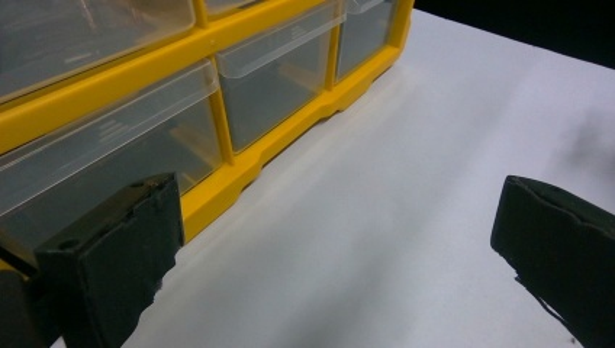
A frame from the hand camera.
the bottom-middle drawer at [271, 87] range from camera: 216 millimetres.
which farther pixel [316, 145] vs pixel [219, 290]: Pixel [316, 145].
viewer distance to pixel [131, 261]: 67 millimetres.
greater camera distance (pixel [47, 35], pixel [238, 18]): Pixel [238, 18].
pixel [546, 205] z distance from camera: 72 millimetres.
distance camera to pixel [463, 135]: 291 millimetres.
Euclidean distance pixel [463, 135] to the bottom-middle drawer at [271, 87]: 186 millimetres.
